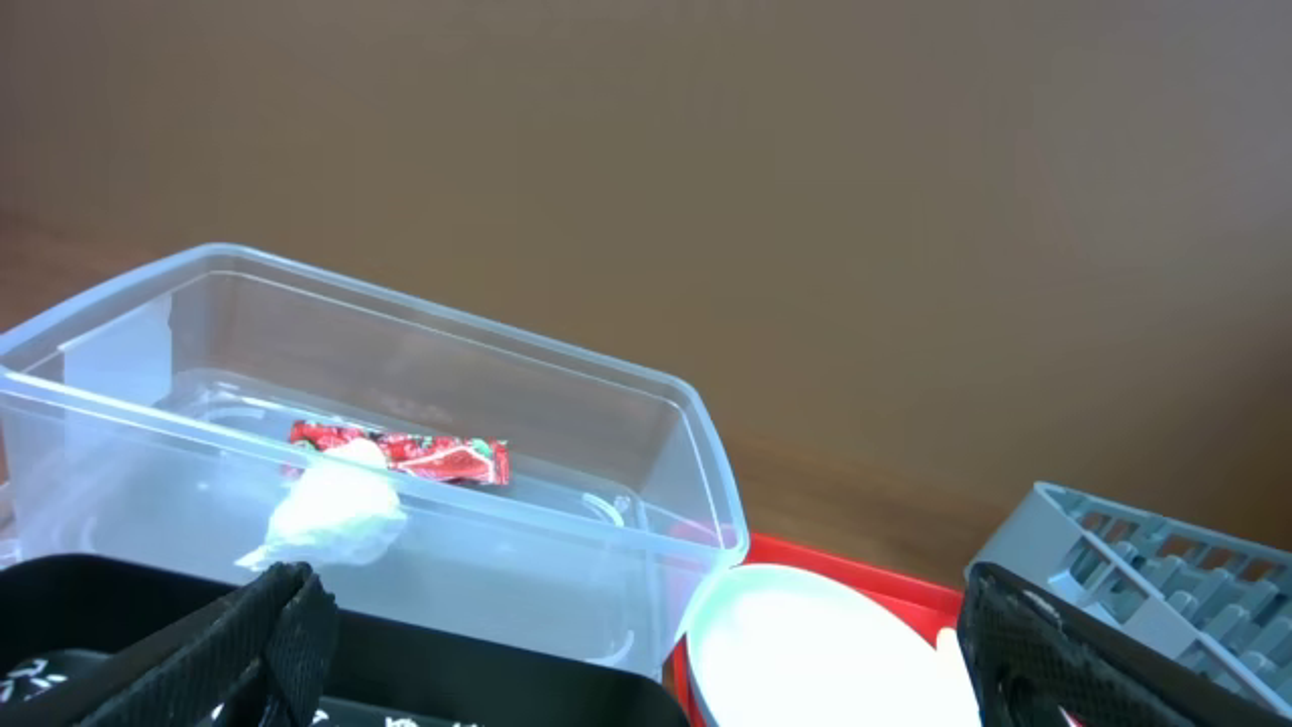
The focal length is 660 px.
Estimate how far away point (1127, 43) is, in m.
0.552
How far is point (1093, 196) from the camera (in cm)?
60.3
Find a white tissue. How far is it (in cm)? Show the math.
Location: (338, 522)
Edge pixels: (291, 491), (373, 560)
Apparent span = √((373 − 291)² + (560 − 491)²) = 107 px
True span ≈ 4.3 cm
Distance from the camera = focal length × true span / apparent span = 660 × 4.3 / 107 = 26.5 cm
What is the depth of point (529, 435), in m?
0.448
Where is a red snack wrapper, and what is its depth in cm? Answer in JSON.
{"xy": [459, 461], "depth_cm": 42.7}
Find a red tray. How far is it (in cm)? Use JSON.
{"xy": [921, 602], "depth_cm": 49.1}
